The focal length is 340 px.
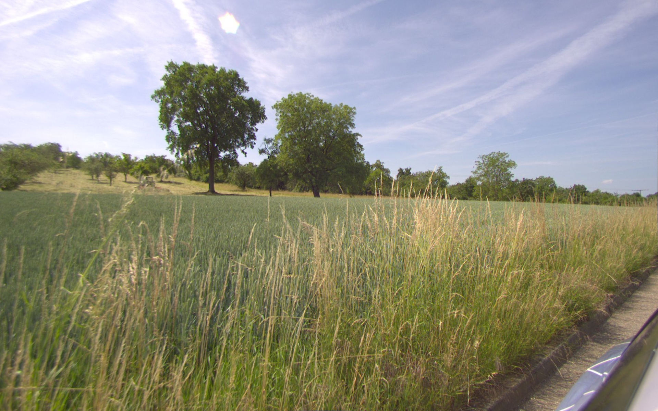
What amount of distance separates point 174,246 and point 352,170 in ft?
151

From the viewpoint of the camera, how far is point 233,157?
51427mm

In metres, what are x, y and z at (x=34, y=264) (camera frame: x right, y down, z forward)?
(-2.87, 0.60, 3.36)

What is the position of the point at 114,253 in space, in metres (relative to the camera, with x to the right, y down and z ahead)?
(-2.17, 0.52, 3.51)

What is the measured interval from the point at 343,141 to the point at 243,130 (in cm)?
1496

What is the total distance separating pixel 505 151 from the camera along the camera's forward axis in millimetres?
73511

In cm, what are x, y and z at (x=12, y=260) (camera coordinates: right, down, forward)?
(-295, 54, 321)

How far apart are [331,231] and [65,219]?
5.40 meters

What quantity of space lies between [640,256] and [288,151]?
41.5m

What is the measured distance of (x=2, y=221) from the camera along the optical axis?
6.16 metres

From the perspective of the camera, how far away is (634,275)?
20.4ft

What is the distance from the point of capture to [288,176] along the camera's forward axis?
46.0 meters

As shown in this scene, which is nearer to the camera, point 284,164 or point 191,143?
point 284,164

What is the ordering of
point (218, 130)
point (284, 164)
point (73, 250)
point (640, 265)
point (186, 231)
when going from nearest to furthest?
1. point (73, 250)
2. point (186, 231)
3. point (640, 265)
4. point (284, 164)
5. point (218, 130)

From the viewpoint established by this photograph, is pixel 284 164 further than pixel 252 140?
No

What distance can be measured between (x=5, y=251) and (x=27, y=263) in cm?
101

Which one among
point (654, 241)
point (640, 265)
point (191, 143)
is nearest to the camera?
point (640, 265)

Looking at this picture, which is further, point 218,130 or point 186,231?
point 218,130

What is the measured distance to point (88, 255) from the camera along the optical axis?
3.41m

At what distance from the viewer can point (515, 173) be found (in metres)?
74.3

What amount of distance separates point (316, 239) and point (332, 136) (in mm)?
43553

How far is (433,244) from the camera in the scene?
4953 millimetres

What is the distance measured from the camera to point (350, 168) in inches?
1936
